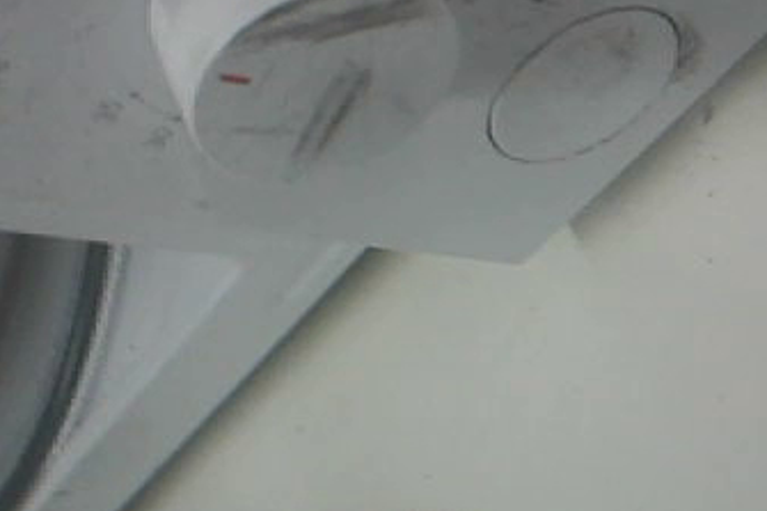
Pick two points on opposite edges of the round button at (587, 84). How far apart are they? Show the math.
Actual span: about 3.5 cm
Opposite edges: (503, 152), (670, 19)
Span in pixels = sqrt((670 - 503)^2 + (152 - 19)^2) = 213 px
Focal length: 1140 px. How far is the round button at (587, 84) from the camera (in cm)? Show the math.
Depth = focal length * actual span / span in pixels = 1140 * 3.5 / 213 = 18.7 cm
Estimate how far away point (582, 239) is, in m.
0.249
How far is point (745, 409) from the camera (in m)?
0.218
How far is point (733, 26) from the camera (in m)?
0.194
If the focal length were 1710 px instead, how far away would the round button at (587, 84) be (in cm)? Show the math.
Depth = focal length * actual span / span in pixels = 1710 * 3.5 / 213 = 28.1 cm
